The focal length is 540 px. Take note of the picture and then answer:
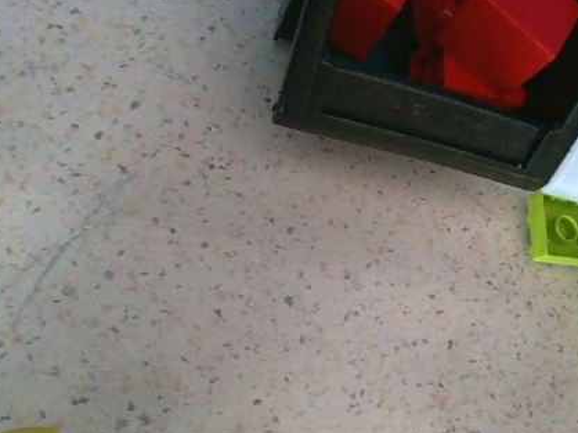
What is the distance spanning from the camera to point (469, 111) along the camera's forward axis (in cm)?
20.7

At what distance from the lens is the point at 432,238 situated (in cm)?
23.5

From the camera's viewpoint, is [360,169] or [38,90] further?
[360,169]

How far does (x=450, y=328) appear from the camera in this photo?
0.738 feet

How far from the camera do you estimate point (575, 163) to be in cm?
21.7

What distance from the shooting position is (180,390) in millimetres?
189

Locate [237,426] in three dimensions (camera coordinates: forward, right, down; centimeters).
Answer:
(19.0, -1.9, 7.6)

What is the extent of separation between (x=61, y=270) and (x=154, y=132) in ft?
0.207

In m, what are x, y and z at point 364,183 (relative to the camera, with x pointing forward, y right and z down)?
(0.234, 0.033, -0.014)

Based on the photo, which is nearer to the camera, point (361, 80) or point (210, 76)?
point (361, 80)

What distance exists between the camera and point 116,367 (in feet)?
0.610

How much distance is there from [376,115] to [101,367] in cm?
13.4

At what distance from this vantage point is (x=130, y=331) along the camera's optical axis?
19.1cm

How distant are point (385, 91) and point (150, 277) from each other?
0.360ft

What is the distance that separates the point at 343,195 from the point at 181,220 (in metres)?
0.068

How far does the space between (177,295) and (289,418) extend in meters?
0.062

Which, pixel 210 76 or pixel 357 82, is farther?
pixel 210 76

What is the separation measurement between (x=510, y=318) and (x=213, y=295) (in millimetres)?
133

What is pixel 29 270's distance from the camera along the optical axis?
0.618 ft

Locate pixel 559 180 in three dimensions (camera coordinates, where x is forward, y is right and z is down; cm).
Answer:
(22.0, 11.3, -1.5)

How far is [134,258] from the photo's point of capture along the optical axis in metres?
0.199
